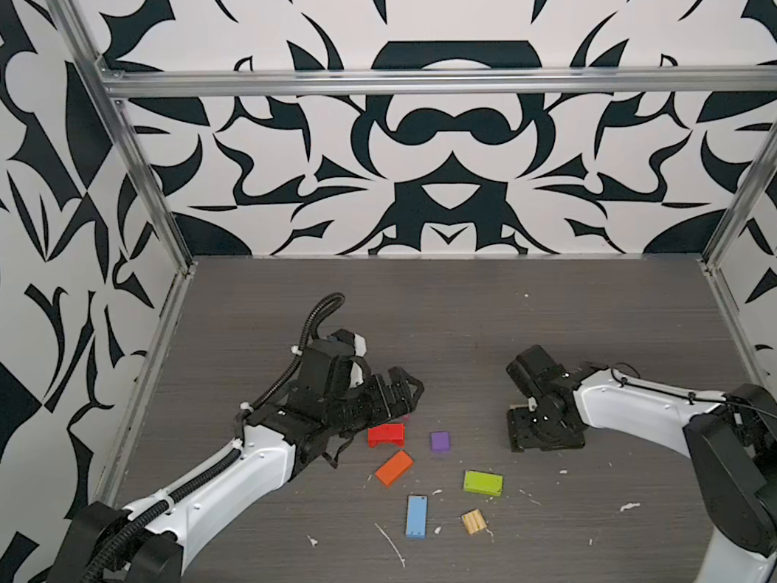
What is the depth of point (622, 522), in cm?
87.3
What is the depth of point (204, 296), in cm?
120.6
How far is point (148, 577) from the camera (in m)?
0.462
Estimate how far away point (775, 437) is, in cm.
51.0
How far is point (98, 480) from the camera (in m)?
0.965
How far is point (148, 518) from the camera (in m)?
0.446
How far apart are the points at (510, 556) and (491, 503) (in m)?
0.083
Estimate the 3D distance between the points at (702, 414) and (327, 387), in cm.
41.0
